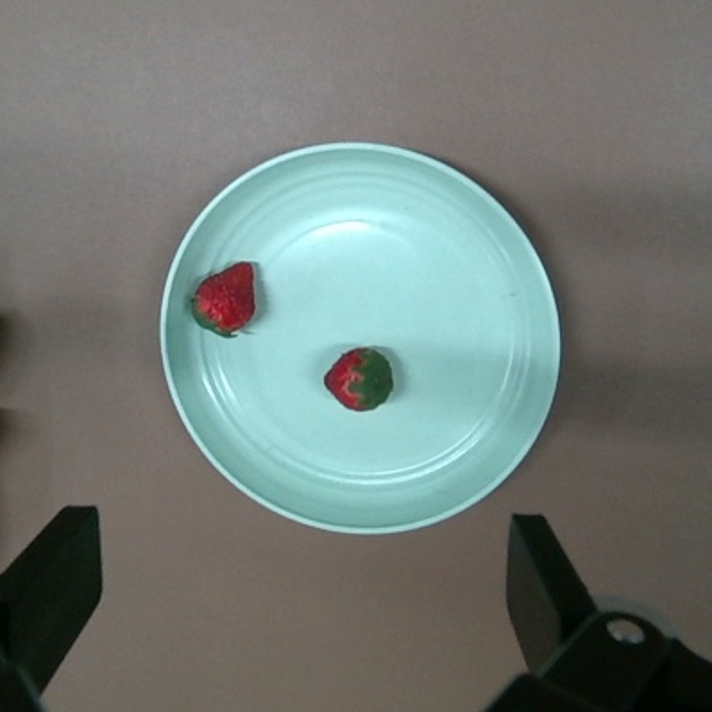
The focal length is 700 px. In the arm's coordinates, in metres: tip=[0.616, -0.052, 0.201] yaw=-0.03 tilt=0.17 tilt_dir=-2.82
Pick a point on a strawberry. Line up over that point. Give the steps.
Strawberry: at (356, 380)
Going straight down, the gripper lands at: (388, 360)
Error right in the image ≈ -0.013 m
Error up in the image ≈ -0.006 m
Image right, in the arm's axes = (cos(yaw), sin(yaw)) = (cos(-0.03), sin(-0.03)) = (1.000, -0.030)
Image up, in the arm's axes = (-sin(yaw), cos(yaw)) = (0.030, 1.000)
Move = error right × image right + error up × image up = -0.013 × (1.000, -0.030) + (-0.006) × (0.030, 1.000) = (-0.013, -0.006) m
New position = tip + move = (0.616, -0.052) + (-0.013, -0.006) = (0.603, -0.058) m
Distance to move = √((-0.013)² + (-0.006)²) = 0.014 m
Lined up already (within 0.02 m)? 0.014 < 0.02, so yes
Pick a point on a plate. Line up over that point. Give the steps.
Plate: at (376, 247)
Going straight down, the gripper lands at: (388, 360)
Error right in the image ≈ -0.007 m
Error up in the image ≈ 0.055 m
Image right, in the arm's axes = (cos(yaw), sin(yaw)) = (cos(-0.03), sin(-0.03)) = (1.000, -0.030)
Image up, in the arm's axes = (-sin(yaw), cos(yaw)) = (0.030, 1.000)
Move = error right × image right + error up × image up = -0.007 × (1.000, -0.030) + 0.055 × (0.030, 1.000) = (-0.005, 0.055) m
New position = tip + move = (0.616, -0.052) + (-0.005, 0.055) = (0.611, 0.003) m
Distance to move = √((-0.005)² + 0.055²) = 0.055 m
Lined up already (within 0.02 m)? 0.055 ≥ 0.02, so no
